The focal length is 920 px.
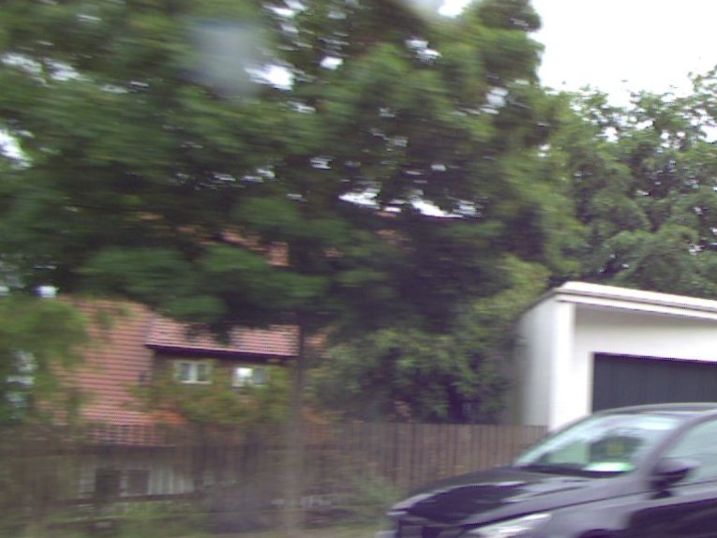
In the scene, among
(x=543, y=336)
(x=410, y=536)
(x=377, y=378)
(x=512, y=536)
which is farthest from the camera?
(x=377, y=378)

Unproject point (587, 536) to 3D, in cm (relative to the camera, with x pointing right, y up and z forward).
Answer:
(142, -160, 550)

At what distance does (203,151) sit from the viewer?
6757 millimetres

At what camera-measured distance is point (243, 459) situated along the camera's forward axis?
11.4 metres

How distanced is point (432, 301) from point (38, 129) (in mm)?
3365

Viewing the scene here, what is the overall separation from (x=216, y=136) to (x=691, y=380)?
9.58 m

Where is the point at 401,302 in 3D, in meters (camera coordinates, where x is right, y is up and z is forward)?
(0.40, -0.29, 8.21)

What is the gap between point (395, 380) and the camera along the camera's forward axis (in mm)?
13233

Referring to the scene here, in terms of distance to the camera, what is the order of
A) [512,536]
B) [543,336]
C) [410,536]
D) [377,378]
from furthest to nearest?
[377,378] → [543,336] → [410,536] → [512,536]

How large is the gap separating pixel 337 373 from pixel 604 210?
11.0m

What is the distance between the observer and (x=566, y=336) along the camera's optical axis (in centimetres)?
1339

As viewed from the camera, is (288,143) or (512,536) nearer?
(512,536)

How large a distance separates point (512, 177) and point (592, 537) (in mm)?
3235

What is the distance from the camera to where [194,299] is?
6.86m

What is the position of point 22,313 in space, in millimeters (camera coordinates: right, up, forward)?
(-3599, -507, 10798)

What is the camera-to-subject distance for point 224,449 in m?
11.3

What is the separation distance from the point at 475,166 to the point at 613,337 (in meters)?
6.72

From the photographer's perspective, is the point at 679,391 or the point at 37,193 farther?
the point at 679,391

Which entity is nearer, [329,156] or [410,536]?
[410,536]

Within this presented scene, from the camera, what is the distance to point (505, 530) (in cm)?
507

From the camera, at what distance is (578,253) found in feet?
73.4

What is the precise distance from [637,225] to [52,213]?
18.3 metres

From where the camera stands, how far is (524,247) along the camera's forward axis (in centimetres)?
843
